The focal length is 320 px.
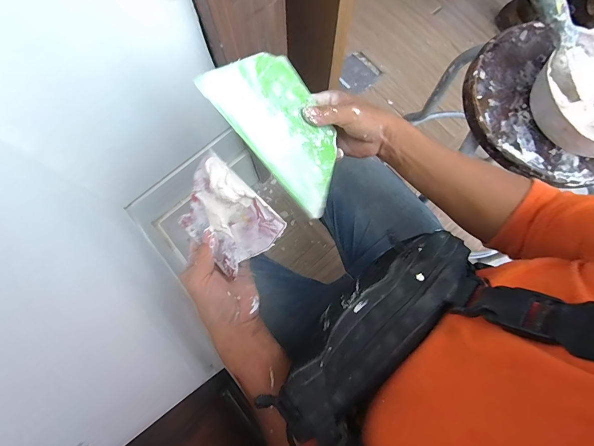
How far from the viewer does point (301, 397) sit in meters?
0.302

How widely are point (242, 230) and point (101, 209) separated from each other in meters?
0.264

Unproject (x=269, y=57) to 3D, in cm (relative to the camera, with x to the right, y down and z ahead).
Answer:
(-3.0, -18.0, 35.0)

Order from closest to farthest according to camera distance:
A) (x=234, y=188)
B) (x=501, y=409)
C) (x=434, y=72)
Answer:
(x=501, y=409), (x=234, y=188), (x=434, y=72)

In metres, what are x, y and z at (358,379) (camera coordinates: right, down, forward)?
(0.054, 0.139, 0.284)

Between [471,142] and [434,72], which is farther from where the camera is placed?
[434,72]

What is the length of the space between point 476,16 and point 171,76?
1.057 meters

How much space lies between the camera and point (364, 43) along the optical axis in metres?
1.043

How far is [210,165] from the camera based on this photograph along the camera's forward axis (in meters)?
0.354

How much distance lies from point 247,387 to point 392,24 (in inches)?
45.70

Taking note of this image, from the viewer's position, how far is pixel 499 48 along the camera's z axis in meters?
0.476

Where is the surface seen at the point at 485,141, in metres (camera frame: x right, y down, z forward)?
(0.268, -0.116, 0.456)

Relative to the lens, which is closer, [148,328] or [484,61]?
[148,328]

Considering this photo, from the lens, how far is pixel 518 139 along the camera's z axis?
1.460 ft

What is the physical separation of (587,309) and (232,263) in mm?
314

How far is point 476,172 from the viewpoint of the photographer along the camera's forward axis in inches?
15.50

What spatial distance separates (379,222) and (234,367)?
334 mm

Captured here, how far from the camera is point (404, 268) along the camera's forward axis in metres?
0.295

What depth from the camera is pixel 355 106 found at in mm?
375

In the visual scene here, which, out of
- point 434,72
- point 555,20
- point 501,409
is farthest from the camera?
point 434,72

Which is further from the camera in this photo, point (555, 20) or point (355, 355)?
point (555, 20)

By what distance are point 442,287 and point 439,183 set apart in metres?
0.187

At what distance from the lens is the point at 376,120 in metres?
0.387
